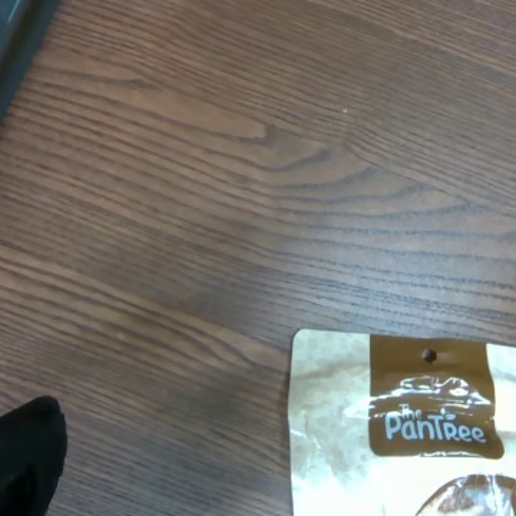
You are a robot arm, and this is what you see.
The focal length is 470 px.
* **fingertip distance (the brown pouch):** 171 millimeters
